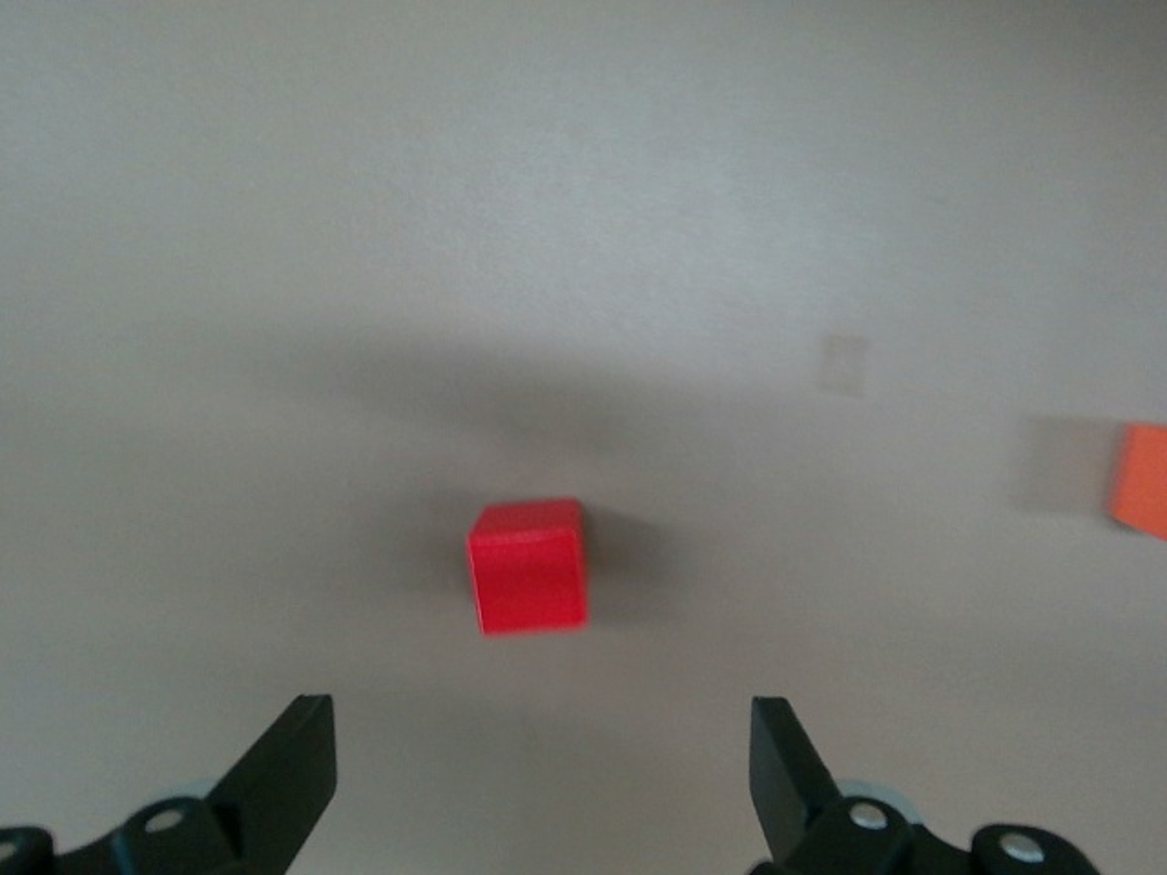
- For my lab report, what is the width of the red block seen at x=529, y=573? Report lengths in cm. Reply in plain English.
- Something like 4.9 cm.
